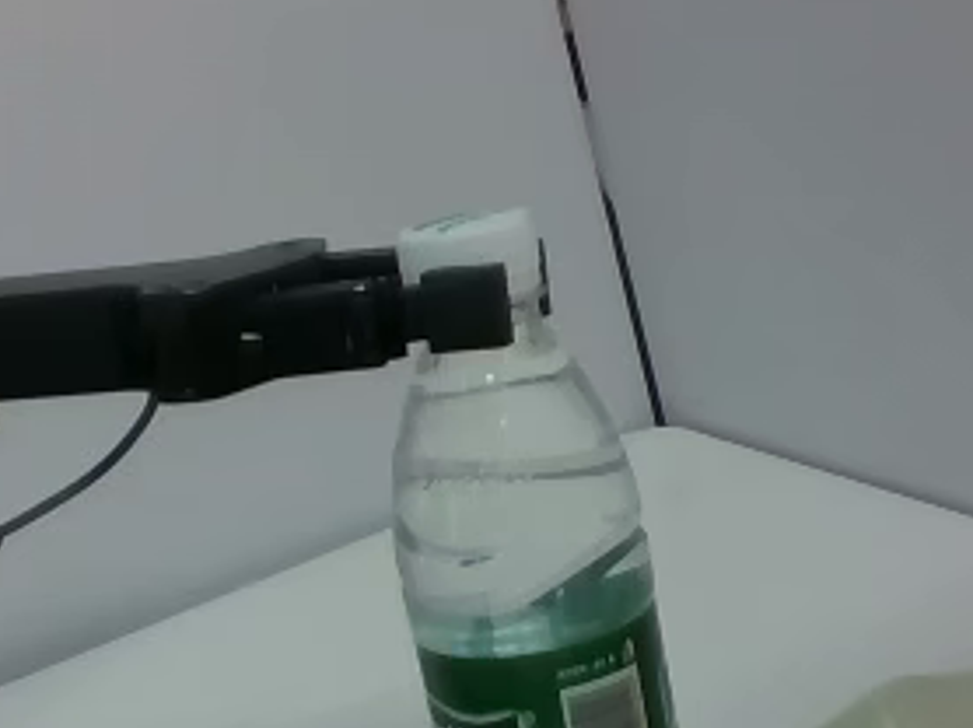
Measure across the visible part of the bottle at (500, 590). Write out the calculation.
Actual span ~ 5.9 cm
Edges: (406, 607), (647, 565)
Apparent span = sqrt((647 - 406)**2 + (607 - 565)**2) = 245 px
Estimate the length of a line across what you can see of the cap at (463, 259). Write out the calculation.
Actual span ~ 3.2 cm
Edges: (402, 267), (541, 251)
Apparent span = sqrt((541 - 402)**2 + (267 - 251)**2) = 140 px
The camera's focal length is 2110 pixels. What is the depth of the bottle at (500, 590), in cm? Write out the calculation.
Depth = focal length * actual span / apparent span = 2110 * 5.9 / 245 = 50.8 cm
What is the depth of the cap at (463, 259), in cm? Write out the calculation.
Depth = focal length * actual span / apparent span = 2110 * 3.2 / 140 = 48.2 cm
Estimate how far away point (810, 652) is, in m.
0.728
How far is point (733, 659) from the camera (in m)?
0.738
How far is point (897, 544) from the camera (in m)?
0.796
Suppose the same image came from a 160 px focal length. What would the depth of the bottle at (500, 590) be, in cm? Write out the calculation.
Depth = focal length * actual span / apparent span = 160 * 5.9 / 245 = 3.9 cm
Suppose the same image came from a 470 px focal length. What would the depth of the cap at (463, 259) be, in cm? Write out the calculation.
Depth = focal length * actual span / apparent span = 470 * 3.2 / 140 = 10.7 cm
